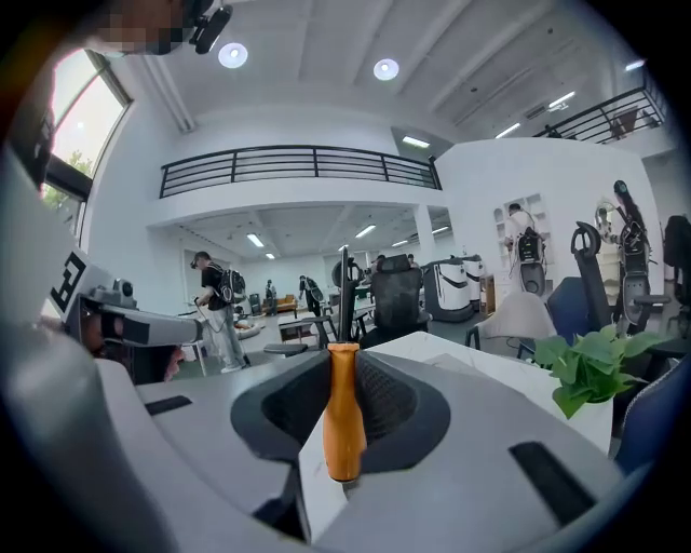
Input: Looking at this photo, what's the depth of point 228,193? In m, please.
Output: 2.13
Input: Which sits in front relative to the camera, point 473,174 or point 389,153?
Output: point 473,174
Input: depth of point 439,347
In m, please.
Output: 0.51
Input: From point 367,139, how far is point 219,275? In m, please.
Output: 4.09
